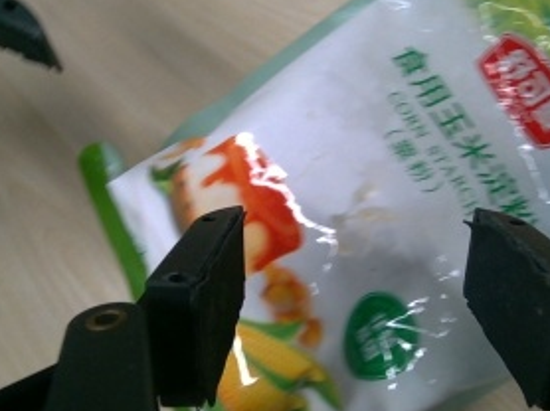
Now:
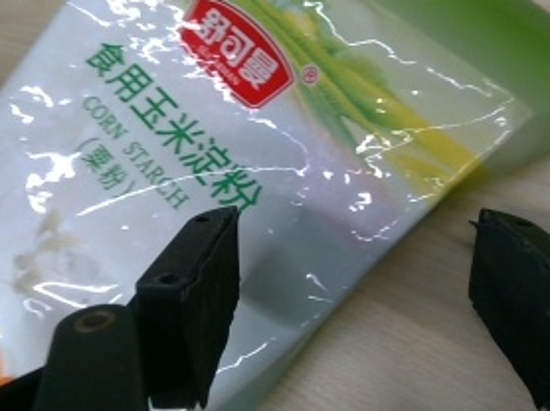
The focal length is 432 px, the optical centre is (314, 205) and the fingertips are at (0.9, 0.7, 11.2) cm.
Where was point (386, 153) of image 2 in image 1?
out of view
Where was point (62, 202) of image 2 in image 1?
[373, 180]
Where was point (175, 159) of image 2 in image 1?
[471, 173]
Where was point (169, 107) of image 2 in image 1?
[465, 124]
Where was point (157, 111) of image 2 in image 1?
[454, 124]
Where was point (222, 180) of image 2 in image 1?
[507, 205]
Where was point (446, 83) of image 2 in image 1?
out of view
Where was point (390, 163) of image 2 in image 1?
out of view
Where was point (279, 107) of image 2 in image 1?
out of view
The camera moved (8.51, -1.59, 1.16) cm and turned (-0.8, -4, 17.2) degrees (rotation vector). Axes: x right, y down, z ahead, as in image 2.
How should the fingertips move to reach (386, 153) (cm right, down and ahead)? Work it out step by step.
Same point in image 1: out of view, so can't triangulate
Depth ≈ 10.1 cm
Right of the camera = (x − centre x) × depth / focal length = (386 − 314) × 10.1 / 432 = 1.7 cm
Down from the camera = (y − centre y) × depth / focal length = (153 − 205) × 10.1 / 432 = -1.2 cm
Offset = (right, down, depth) − fingertips = (1.7, -1.2, 10.1) − (0.9, 0.7, 11.2) = (0.8, -1.9, -1.1) cm
If I closed now, would that point be between the fingertips? no
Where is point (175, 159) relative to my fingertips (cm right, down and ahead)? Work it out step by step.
Same point in image 1: (471, 173)
Lens distortion: small
With the camera's turn undone = (471, 173) rotated by (0.8, 4, -17.2) degrees = (488, 115)
Parallax in x = 488 − 175 = 313 px
Pixels from centre = 488 − 314 = 174 px
Depth = (focal length × move right − pixels from centre × move ahead) / parallax = (432 × 8.51 − 174 × 1.16) / 313 = (3676.32 − 201.84) / 313 = 3474.48 / 313 = 11.1 cm
Right of the camera = (x − centre x) × depth / focal length = (175 − 314) × 11.1 / 432 = -3.6 cm
Down from the camera = (y − centre y) × depth / focal length = (159 − 205) × 11.1 / 432 = -1.2 cm
Offset = (right, down, depth) − fingertips = (-3.6, -1.2, 11.1) − (0.9, 0.7, 11.2) = (-4.5, -1.9, -0.1) cm
If I closed now, would that point be between the fingertips? maybe
